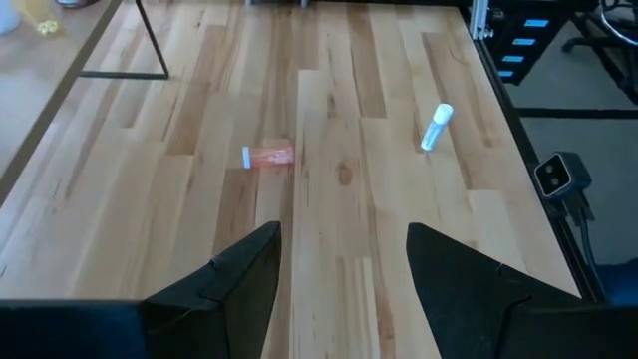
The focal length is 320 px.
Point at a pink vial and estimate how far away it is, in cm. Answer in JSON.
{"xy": [277, 155], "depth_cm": 43.0}
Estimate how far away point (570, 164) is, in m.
0.377
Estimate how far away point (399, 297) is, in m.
0.343
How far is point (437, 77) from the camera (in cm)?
53.0
